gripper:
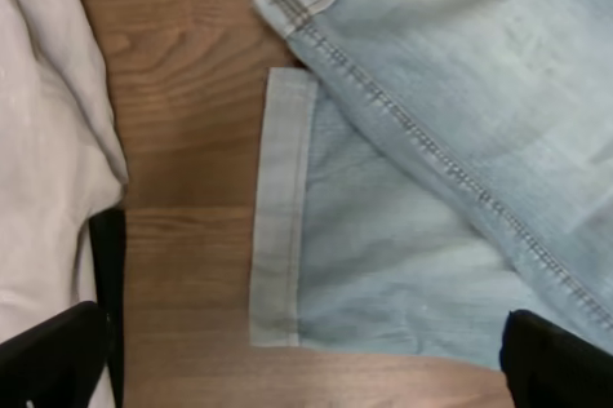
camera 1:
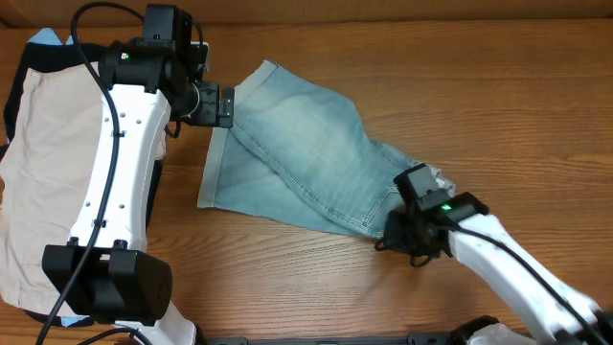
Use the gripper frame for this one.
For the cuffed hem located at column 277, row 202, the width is 0.034 meters.
